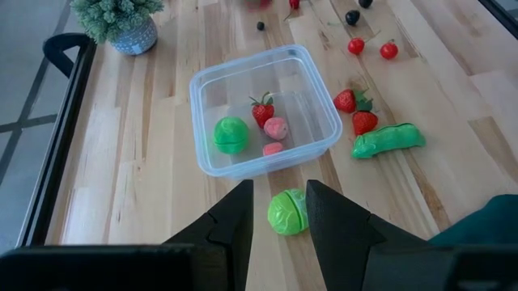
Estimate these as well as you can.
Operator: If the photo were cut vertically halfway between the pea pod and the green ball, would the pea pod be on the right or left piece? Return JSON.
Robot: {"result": "right"}
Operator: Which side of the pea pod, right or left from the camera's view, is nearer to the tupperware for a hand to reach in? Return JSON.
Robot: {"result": "left"}
